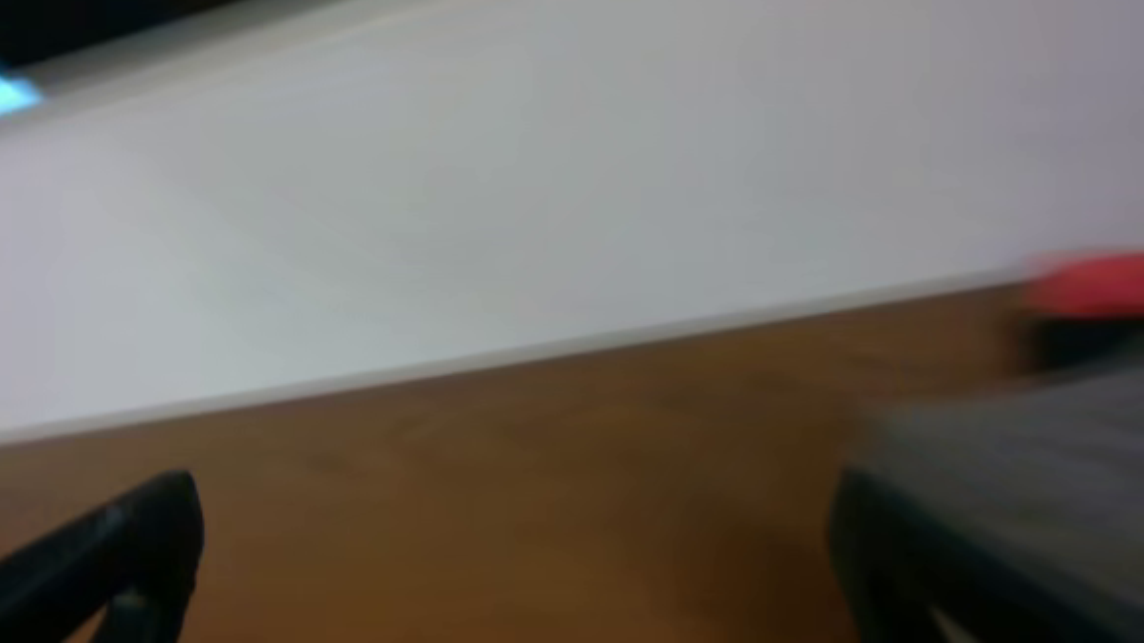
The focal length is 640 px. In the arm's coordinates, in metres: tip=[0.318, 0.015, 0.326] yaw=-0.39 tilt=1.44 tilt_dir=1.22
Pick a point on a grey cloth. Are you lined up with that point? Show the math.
Grey cloth: at (1046, 449)
Where the gripper would land, going straight down: below the picture
Gap right in the picture ≈ 0.252 m
Gap up in the picture ≈ 0.211 m
Picture right, in the arm's axes = (cos(yaw), sin(yaw)) = (cos(-0.39), sin(-0.39)) = (0.925, -0.380)
Picture up, in the arm's axes = (-sin(yaw), cos(yaw)) = (0.380, 0.925)
Move = gap right * picture right + gap up * picture up = 0.252 * (0.925, -0.380) + 0.211 * (0.380, 0.925) = (0.313, 0.099) m
New position = tip + move = (0.318, 0.015) + (0.313, 0.099) = (0.631, 0.114) m
Length of the move = sqrt(0.313^2 + 0.099^2) = 0.328 m
Lined up (within 0.02 m)? 0.328 >= 0.02, so no
